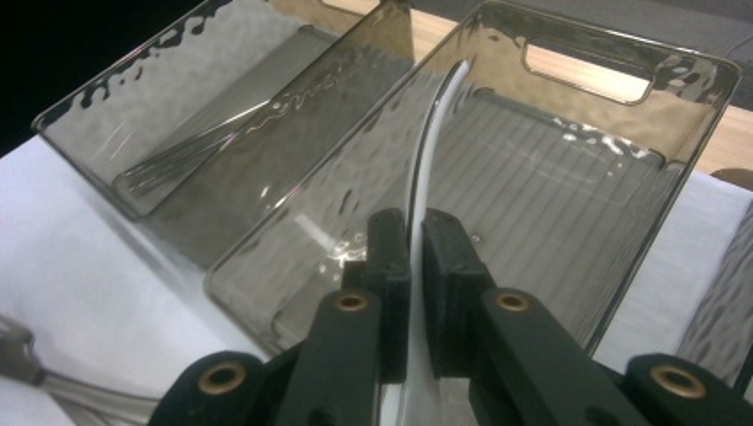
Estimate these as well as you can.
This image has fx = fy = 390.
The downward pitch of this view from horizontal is 57 degrees.
